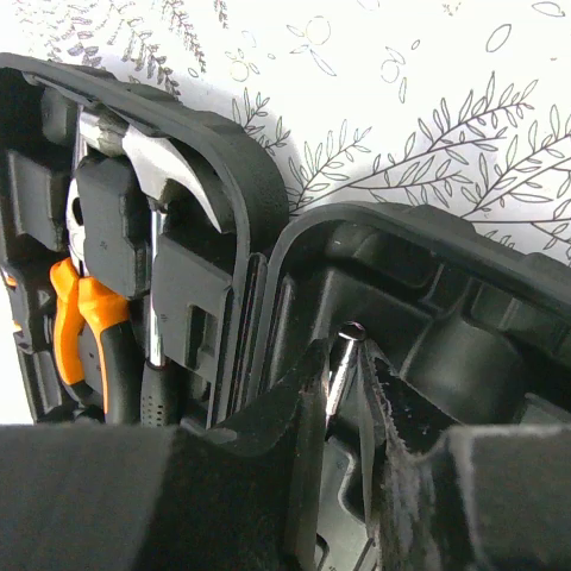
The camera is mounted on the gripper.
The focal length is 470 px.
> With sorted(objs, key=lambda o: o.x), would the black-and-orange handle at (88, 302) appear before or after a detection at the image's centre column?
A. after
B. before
B. before
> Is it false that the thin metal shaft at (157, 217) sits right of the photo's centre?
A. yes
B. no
A. yes
